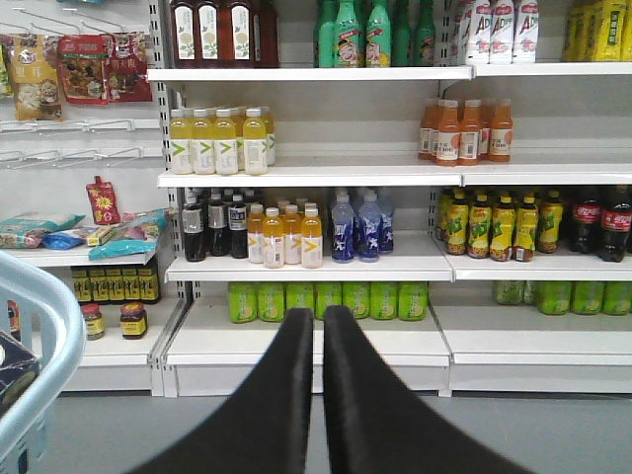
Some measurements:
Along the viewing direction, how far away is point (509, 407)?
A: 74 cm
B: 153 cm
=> B
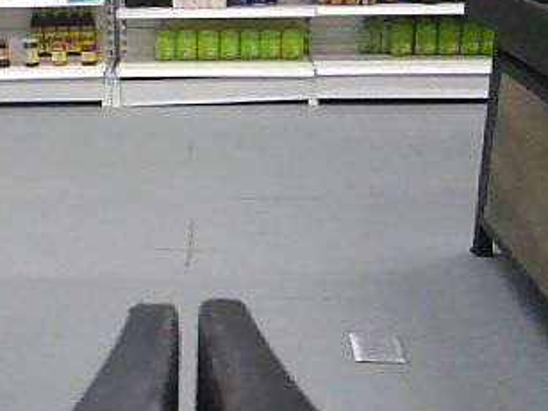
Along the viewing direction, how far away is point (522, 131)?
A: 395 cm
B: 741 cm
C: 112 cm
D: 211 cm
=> D
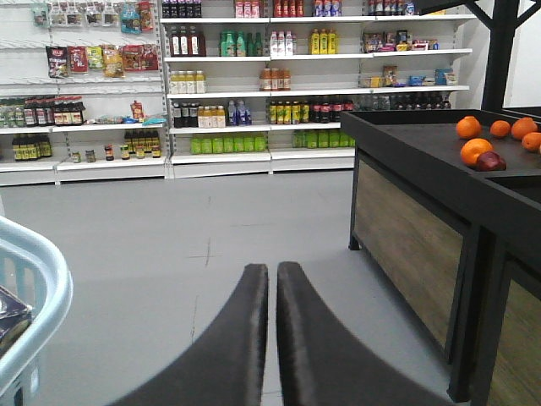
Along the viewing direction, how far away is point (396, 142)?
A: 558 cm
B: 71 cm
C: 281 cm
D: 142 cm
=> D
